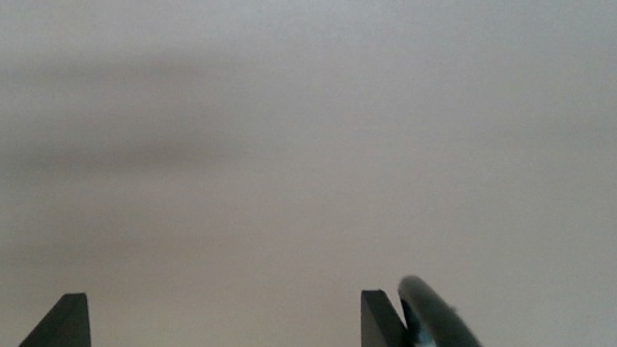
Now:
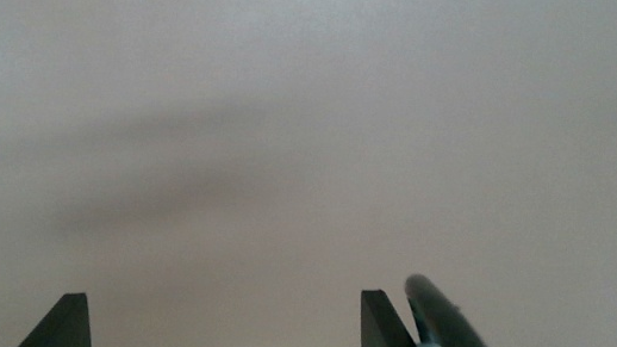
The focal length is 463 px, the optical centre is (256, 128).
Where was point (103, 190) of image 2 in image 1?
[61, 174]
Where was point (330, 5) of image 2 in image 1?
[328, 10]
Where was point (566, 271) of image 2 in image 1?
[513, 297]
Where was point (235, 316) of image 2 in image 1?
[188, 314]
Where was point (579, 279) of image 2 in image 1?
[523, 305]
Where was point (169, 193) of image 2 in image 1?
[134, 185]
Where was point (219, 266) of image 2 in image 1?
[178, 264]
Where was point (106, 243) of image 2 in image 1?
[59, 230]
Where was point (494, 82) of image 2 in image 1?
[478, 110]
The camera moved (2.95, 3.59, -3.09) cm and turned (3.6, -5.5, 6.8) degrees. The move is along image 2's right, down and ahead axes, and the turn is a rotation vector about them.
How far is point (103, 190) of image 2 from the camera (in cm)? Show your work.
Match in image 1: (61, 174)
Lens distortion: small
Without the rotation = (61, 174) rotated by (-3.6, 5.5, -6.8) degrees = (118, 221)
Parallax in y = 221 - 190 = 31 px
Pixels from centre = 221 - 128 = 93 px
Depth = (focal length · move down - pixels from centre · move ahead) / parallax = (463 · 3.59 - 93 · (-3.09)) / 31 = (1662.17 - (-287.37)) / 31 = 1949.54 / 31 = 62.9 cm
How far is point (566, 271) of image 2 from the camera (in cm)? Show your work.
Match in image 1: (513, 297)
Lens distortion: small
Without the rotation = (513, 297) rotated by (-3.6, 5.5, -6.8) degrees = (604, 305)
Parallax in x = 604 - 566 = 38 px
Pixels from centre = 604 - 256 = 348 px
Depth = (focal length · move right - pixels from centre · move ahead) / parallax = (463 · 2.95 - 348 · (-3.09)) / 38 = (1365.85 - (-1075.32)) / 38 = 2441.17 / 38 = 64.2 cm
